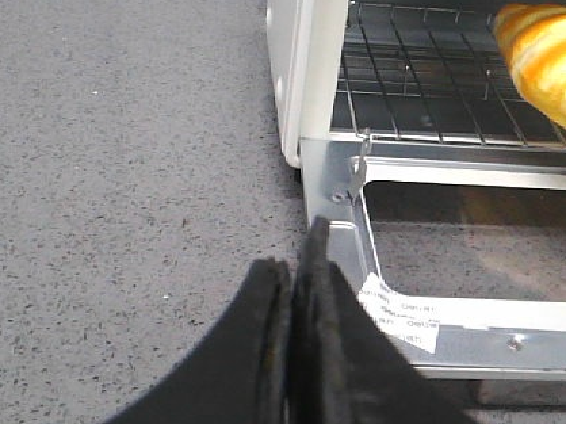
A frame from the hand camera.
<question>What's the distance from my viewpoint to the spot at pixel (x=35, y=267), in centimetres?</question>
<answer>34.3 cm.</answer>
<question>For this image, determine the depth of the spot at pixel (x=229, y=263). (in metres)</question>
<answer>0.357 m.</answer>
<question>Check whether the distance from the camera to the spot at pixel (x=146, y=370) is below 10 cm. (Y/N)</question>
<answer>N.</answer>
